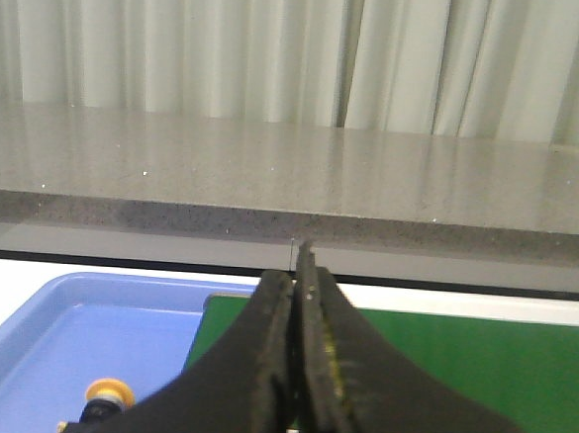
Q1. Give the depth of the surface at (194, 319) relative to the camera.
A1. 21.4in

Q2. Am I right that the surface at (98, 324) is closer to the camera than the surface at (367, 236), or not?
A2. Yes

Q3. Give the range difference of the surface at (430, 127) relative to the surface at (401, 292).
A3. 19.3in

Q4. What distance separates the surface at (140, 85) from the camera?
A4. 44.7in

Q5. How far from the camera would you say the surface at (542, 414) is?
A5. 13.6in

